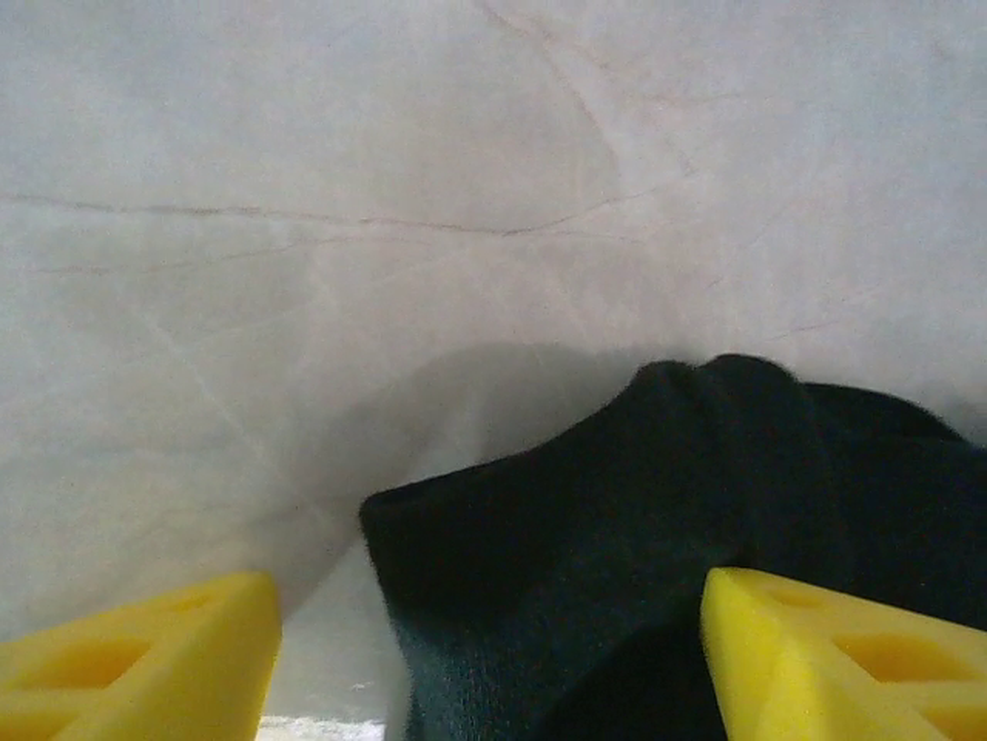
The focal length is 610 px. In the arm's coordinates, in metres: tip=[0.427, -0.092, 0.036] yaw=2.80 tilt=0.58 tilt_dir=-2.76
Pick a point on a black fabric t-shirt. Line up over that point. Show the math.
Black fabric t-shirt: pixel (543, 570)
Going straight down, the gripper lands at: (489, 601)
Offset right in the image ~ 0.005 m
Offset up in the image ~ 0.007 m
Image right, in the arm's axes = (cos(yaw), sin(yaw)) = (cos(2.80), sin(2.80)) = (-0.942, 0.335)
Image up, in the arm's axes = (-sin(yaw), cos(yaw)) = (-0.335, -0.942)
Move = offset right * image right + offset up * image up = 0.005 * (-0.942, 0.335) + 0.007 * (-0.335, -0.942) = (-0.007, -0.005) m
New position = tip + move = (0.427, -0.092) + (-0.007, -0.005) = (0.420, -0.097) m
Length of the move = sqrt((-0.007)**2 + (-0.005)**2) = 0.009 m
Lined up before the move (within 0.02 m)? 0.009 < 0.02, so yes
